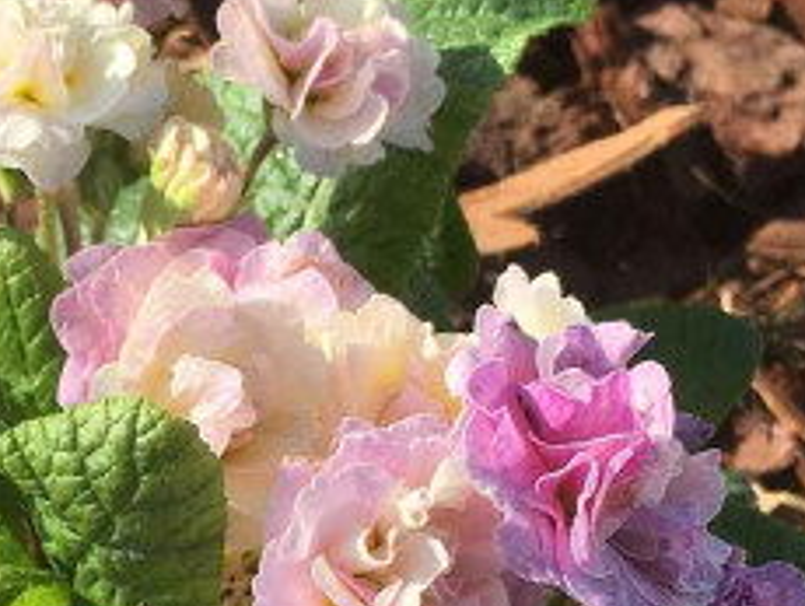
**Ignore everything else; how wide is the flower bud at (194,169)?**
Somewhere near 1.0 centimetres.

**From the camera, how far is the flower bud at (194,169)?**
41.7 centimetres or so.

